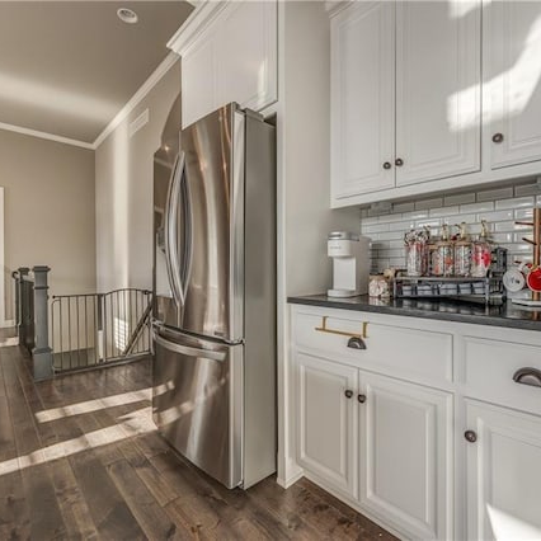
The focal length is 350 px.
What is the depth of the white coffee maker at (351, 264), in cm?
175.9
